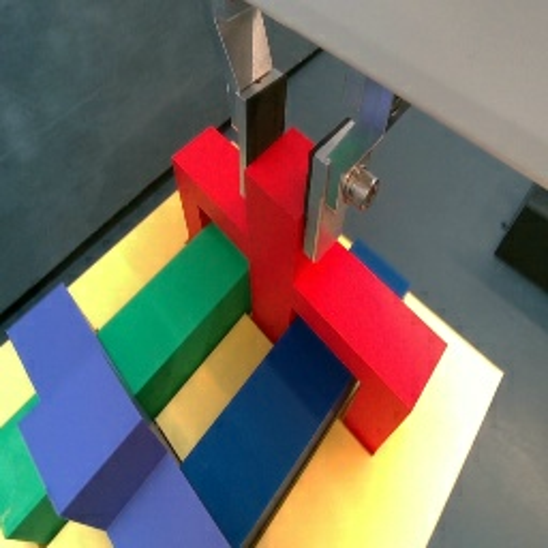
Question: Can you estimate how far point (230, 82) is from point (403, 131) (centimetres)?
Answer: 30.4 cm

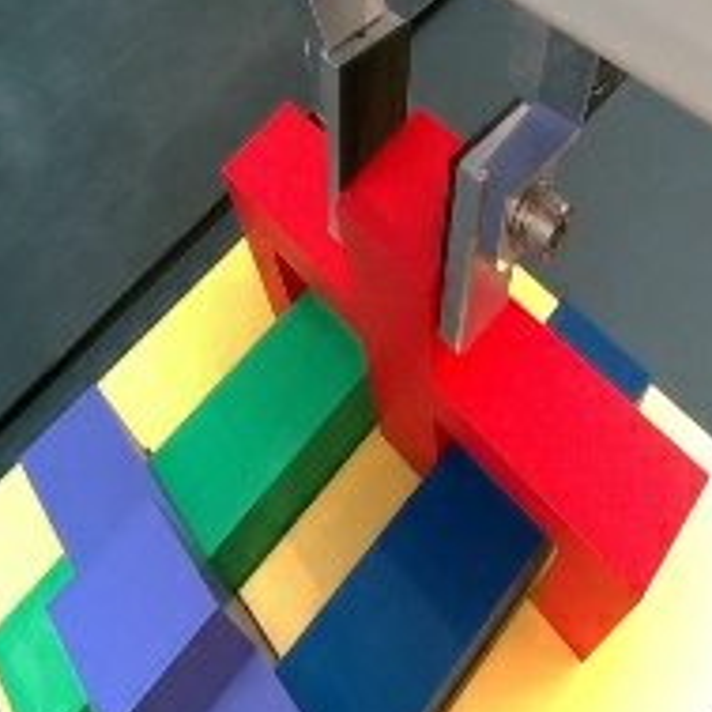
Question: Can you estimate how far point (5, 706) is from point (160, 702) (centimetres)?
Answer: 11.0 cm

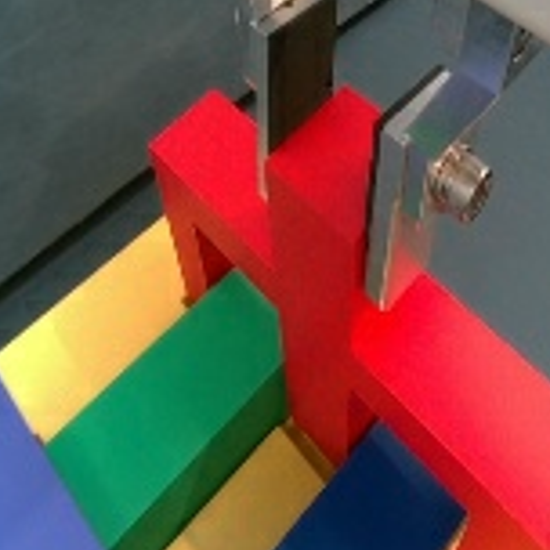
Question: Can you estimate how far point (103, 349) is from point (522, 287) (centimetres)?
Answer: 23.0 cm

